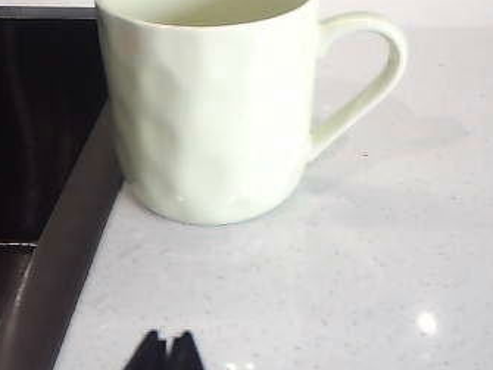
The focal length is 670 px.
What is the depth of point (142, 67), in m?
0.242
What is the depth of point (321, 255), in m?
0.261
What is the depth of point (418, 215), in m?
0.282
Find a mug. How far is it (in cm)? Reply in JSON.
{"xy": [211, 87], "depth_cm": 24.0}
